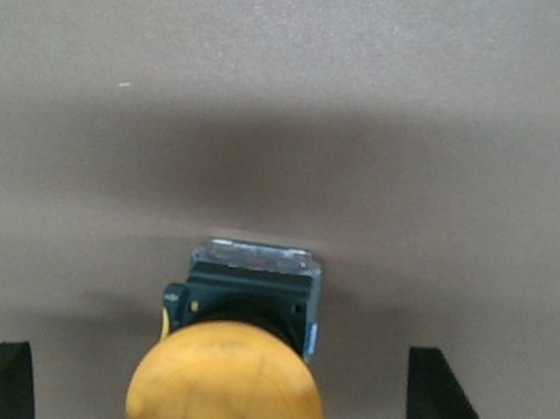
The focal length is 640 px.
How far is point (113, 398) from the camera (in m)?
0.206
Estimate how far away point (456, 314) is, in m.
0.198
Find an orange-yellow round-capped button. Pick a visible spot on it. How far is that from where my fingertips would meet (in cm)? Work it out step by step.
Where the fingertips would meet: pixel (226, 363), depth ≈ 16.4 cm
Orange-yellow round-capped button: pixel (222, 404), depth ≈ 12.1 cm
Forward = object depth - fingertip depth = 12.1 - 16.4 = -4.3 cm
Right of the fingertips ≈ 0.2 cm
Down from the fingertips ≈ -0.8 cm
Total distance = √(forward² + right² + down²) = √((-4.3)² + 0.2² + (-0.8)²) = 4.4 cm
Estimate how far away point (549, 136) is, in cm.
19.2
